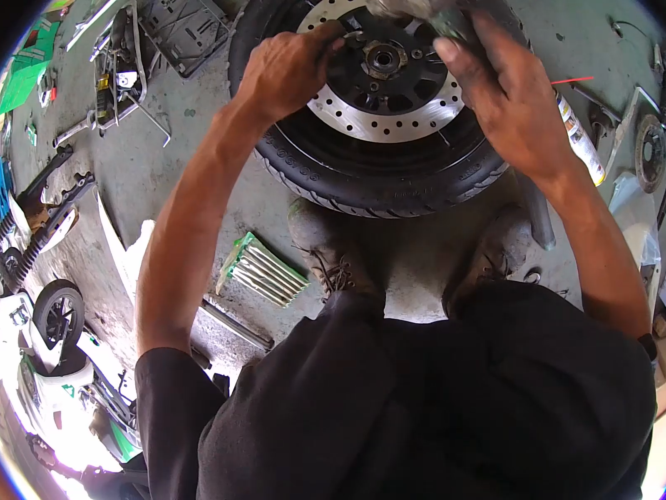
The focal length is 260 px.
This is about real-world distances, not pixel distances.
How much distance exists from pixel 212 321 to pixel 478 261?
73.8 centimetres

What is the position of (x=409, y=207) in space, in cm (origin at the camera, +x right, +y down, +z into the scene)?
(10.5, -6.0, 34.0)

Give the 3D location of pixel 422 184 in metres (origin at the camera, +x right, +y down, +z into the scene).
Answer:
(0.120, -0.090, 0.323)

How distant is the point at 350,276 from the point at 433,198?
18.6cm

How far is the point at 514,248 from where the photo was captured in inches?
14.81

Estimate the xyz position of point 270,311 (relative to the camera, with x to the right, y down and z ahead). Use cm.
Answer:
(-16.2, 15.9, 63.6)

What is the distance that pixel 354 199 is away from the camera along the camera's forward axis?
13.74 inches

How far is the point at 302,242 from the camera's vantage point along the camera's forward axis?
17.59 inches

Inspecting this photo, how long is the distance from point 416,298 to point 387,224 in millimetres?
199

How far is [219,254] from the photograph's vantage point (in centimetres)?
56.4

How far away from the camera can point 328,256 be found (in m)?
0.44

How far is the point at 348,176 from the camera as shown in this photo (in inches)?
13.20

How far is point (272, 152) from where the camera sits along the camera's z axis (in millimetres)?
325

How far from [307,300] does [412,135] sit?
1.421 feet

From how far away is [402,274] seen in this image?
20.39 inches

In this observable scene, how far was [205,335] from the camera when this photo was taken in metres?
0.76

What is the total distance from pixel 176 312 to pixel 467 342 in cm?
57.8

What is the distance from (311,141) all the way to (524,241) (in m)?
0.40
